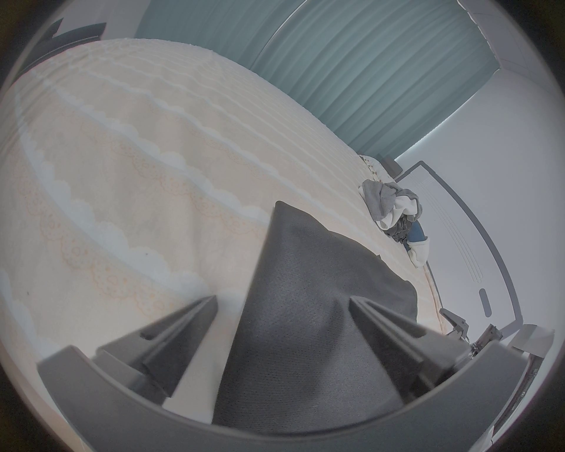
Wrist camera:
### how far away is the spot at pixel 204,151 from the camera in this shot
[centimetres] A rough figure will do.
13 centimetres.

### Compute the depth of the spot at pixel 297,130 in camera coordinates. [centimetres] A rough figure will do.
Approximately 37 centimetres.

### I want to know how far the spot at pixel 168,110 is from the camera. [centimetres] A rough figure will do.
It's 13 centimetres away.

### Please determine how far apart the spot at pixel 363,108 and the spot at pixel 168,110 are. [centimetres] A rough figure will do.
Best guess: 162 centimetres.

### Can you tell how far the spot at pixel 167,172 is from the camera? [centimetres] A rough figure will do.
Close to 10 centimetres.

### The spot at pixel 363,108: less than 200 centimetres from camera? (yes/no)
yes

